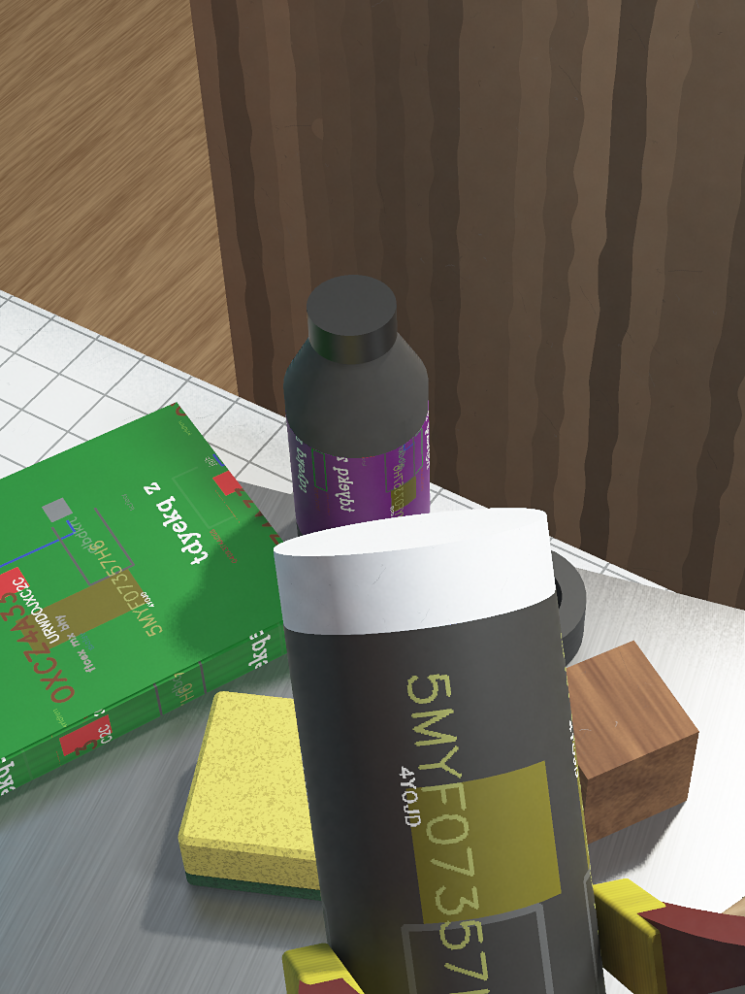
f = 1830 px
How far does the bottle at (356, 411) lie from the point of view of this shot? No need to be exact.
about 0.62 metres

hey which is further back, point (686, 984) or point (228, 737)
point (228, 737)

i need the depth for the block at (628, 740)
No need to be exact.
about 0.58 metres

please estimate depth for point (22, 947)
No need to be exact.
about 0.59 metres

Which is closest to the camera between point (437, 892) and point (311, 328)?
point (437, 892)

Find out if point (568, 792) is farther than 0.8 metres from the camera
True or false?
false

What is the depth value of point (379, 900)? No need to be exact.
about 0.35 metres

